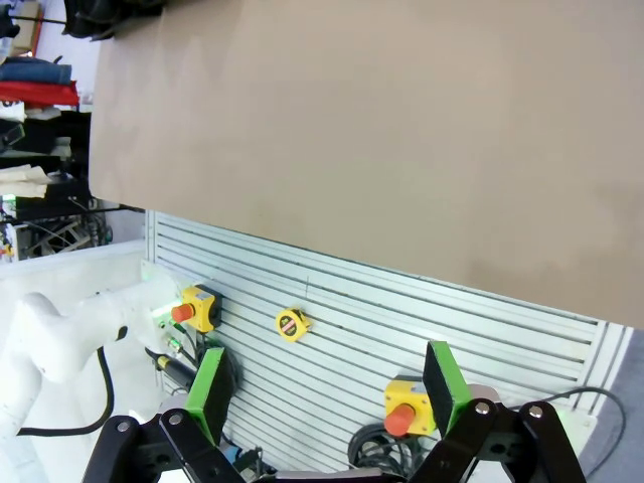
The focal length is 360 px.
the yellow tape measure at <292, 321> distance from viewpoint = 25.6 inches
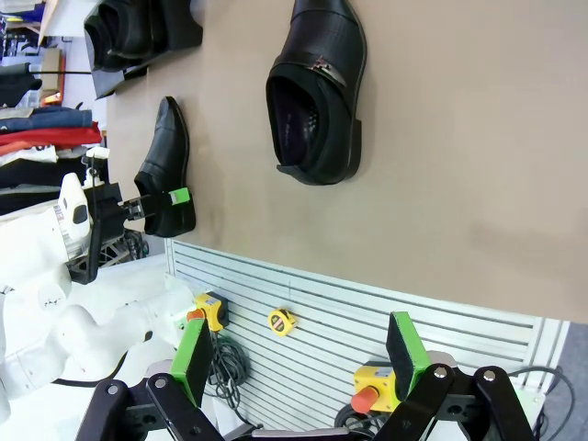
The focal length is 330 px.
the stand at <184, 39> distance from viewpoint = 20.0 inches
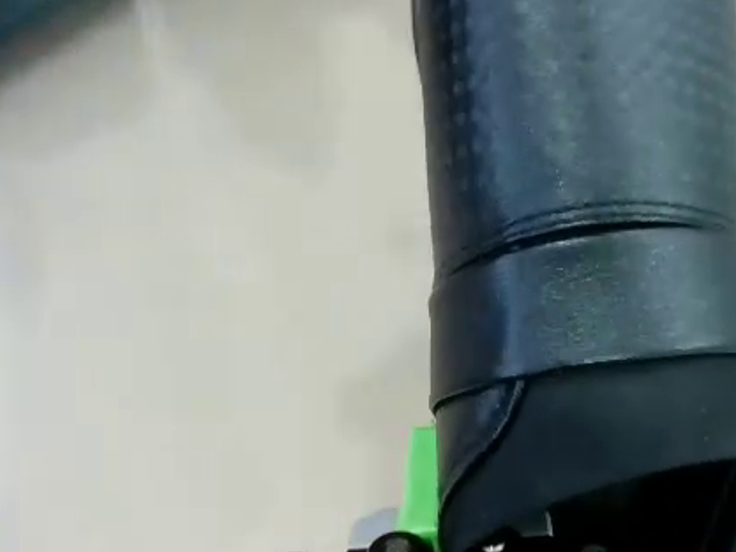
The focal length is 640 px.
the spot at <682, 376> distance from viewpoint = 3.6 inches
